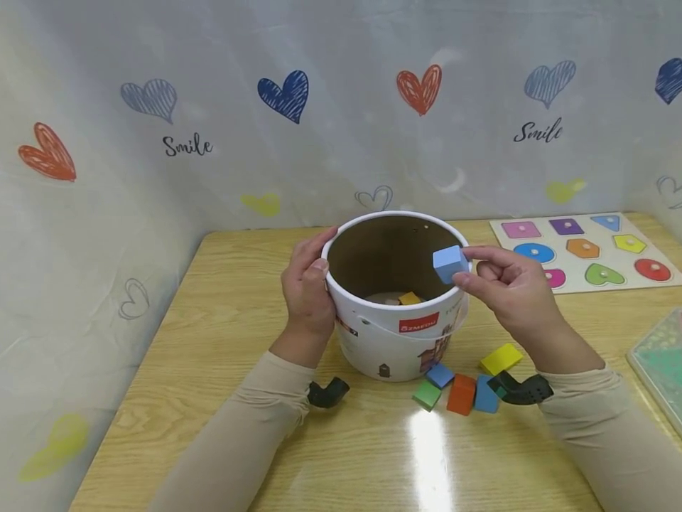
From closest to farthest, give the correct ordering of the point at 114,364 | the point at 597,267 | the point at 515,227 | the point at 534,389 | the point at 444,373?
1. the point at 534,389
2. the point at 444,373
3. the point at 114,364
4. the point at 597,267
5. the point at 515,227

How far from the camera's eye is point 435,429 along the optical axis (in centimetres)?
43.8

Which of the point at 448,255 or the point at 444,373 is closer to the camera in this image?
the point at 448,255

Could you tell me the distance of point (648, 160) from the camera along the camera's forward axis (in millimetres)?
577

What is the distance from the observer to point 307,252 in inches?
16.39

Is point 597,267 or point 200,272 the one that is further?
point 200,272

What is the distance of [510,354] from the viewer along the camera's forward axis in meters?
0.483

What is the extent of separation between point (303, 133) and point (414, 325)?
409 mm

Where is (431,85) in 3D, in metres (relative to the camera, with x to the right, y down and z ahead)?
(0.141, -0.293, 0.511)

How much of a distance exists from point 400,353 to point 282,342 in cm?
14.5

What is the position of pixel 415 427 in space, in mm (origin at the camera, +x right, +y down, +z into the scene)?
(100, 254, 442)

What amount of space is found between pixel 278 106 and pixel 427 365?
0.490m

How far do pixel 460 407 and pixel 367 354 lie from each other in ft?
0.507

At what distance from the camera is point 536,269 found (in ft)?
1.092

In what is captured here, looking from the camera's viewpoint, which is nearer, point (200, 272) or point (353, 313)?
point (353, 313)

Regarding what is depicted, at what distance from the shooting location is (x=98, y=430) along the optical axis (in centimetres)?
48.9

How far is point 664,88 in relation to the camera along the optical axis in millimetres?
476

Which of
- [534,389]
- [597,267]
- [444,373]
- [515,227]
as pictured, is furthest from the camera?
[515,227]

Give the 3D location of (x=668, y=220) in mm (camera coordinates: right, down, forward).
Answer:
(665, -80, 619)

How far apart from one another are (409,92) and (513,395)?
484mm

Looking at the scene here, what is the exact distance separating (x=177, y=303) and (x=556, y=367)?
61.3cm

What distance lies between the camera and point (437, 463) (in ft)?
1.346

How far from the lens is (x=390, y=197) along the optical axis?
2.277 feet
